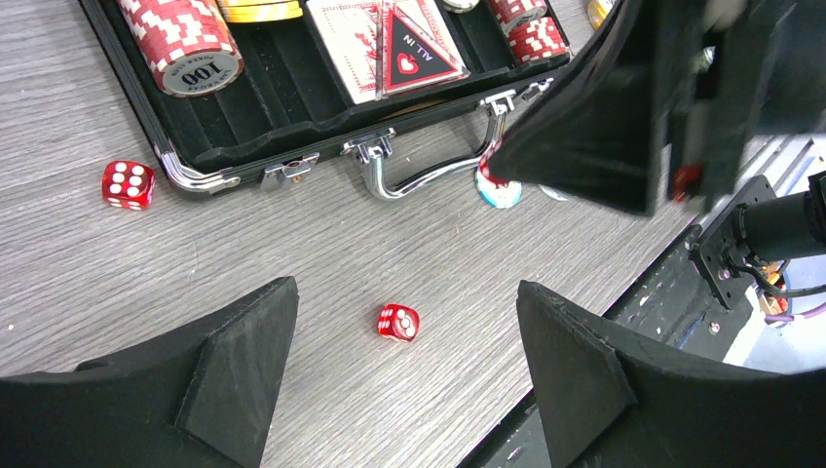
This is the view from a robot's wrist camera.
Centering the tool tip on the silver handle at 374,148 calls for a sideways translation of 0.7 in left.
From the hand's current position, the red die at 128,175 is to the left.
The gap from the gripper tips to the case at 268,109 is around 4.9 in.
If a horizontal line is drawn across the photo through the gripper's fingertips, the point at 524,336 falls below it.
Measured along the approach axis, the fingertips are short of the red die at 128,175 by 2.2 in.
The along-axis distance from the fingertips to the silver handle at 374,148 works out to 4.0 in.
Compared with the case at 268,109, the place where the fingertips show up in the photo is lower.
